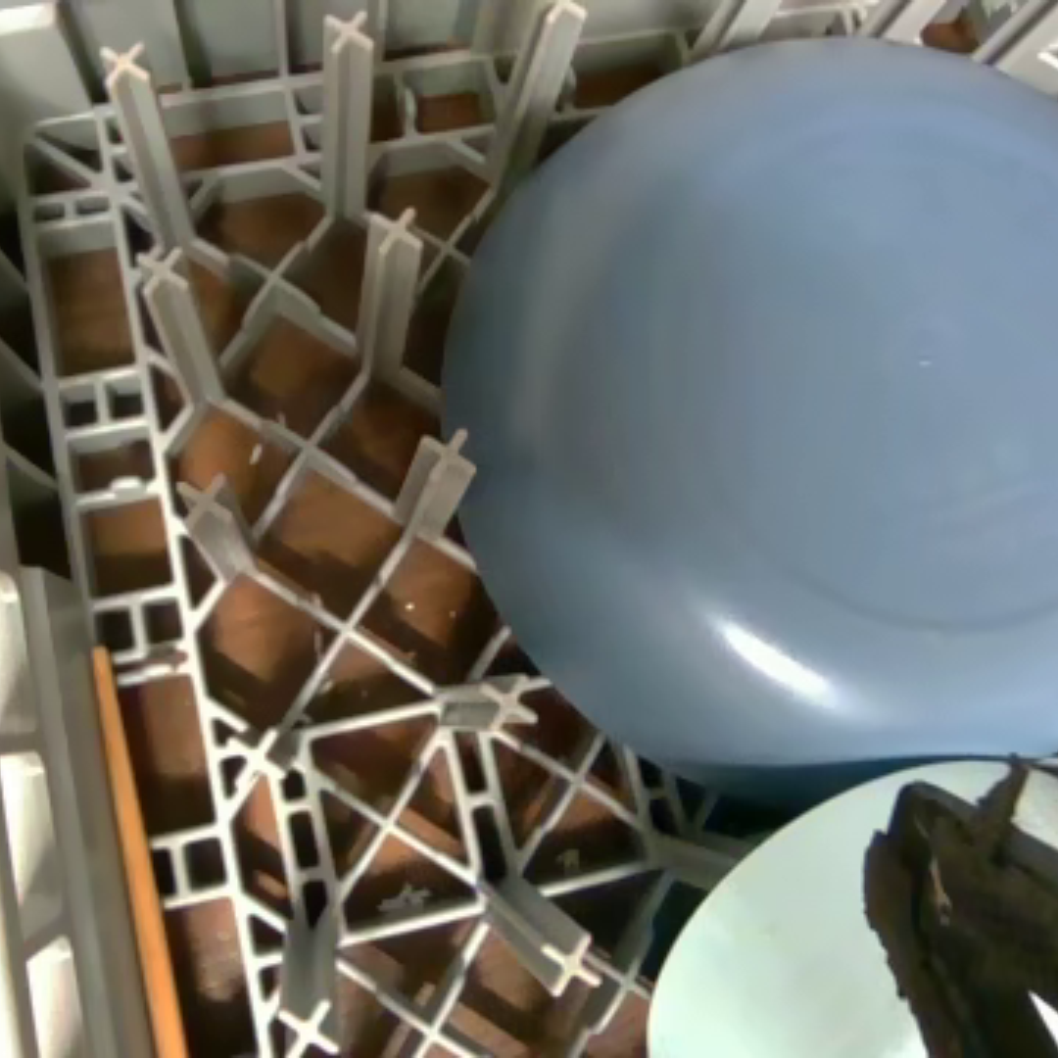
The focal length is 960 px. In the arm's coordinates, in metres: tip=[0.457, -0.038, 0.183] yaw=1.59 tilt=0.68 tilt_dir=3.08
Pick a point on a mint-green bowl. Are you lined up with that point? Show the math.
Mint-green bowl: at (777, 941)
Where the gripper would land if lowered vertically: (353, 808)
Gap right in the image ≈ 0.084 m
Gap up in the image ≈ -0.023 m
Image right, in the arm's axes = (cos(yaw), sin(yaw)) = (cos(1.59), sin(1.59)) = (-0.019, 1.000)
Image up, in the arm's axes = (-sin(yaw), cos(yaw)) = (-1.000, -0.019)
Move = gap right * image right + gap up * image up = 0.084 * (-0.019, 1.000) + (-0.023) * (-1.000, -0.019) = (0.021, 0.084) m
New position = tip + move = (0.457, -0.038) + (0.021, 0.084) = (0.478, 0.046) m
Length of the move = sqrt(0.021^2 + 0.084^2) = 0.087 m
Lined up (within 0.02 m)? 0.087 >= 0.02, so no
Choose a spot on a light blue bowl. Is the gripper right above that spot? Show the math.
Light blue bowl: at (841, 383)
Where the gripper would land if lowered vertically: (353, 808)
Gap right in the image ≈ 0.101 m
Gap up in the image ≈ 0.090 m
Image right, in the arm's axes = (cos(yaw), sin(yaw)) = (cos(1.59), sin(1.59)) = (-0.019, 1.000)
Image up, in the arm's axes = (-sin(yaw), cos(yaw)) = (-1.000, -0.019)
Move = gap right * image right + gap up * image up = 0.101 * (-0.019, 1.000) + 0.090 * (-1.000, -0.019) = (-0.092, 0.099) m
New position = tip + move = (0.457, -0.038) + (-0.092, 0.099) = (0.365, 0.061) m
Length of the move = sqrt((-0.092)^2 + 0.099^2) = 0.135 m
Lined up (within 0.02 m)? 0.135 >= 0.02, so no
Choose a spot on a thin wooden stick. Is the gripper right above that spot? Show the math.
Thin wooden stick: at (133, 853)
Where the gripper would land if lowered vertically: (353, 808)
Gap right in the image ≈ -0.057 m
Gap up in the image ≈ -0.012 m
Image right, in the arm's axes = (cos(yaw), sin(yaw)) = (cos(1.59), sin(1.59)) = (-0.019, 1.000)
Image up, in the arm's axes = (-sin(yaw), cos(yaw)) = (-1.000, -0.019)
Move = gap right * image right + gap up * image up = -0.057 * (-0.019, 1.000) + (-0.012) * (-1.000, -0.019) = (0.013, -0.057) m
New position = tip + move = (0.457, -0.038) + (0.013, -0.057) = (0.470, -0.095) m
Length of the move = sqrt(0.013^2 + (-0.057)^2) = 0.058 m
Lined up (within 0.02 m)? 0.058 >= 0.02, so no
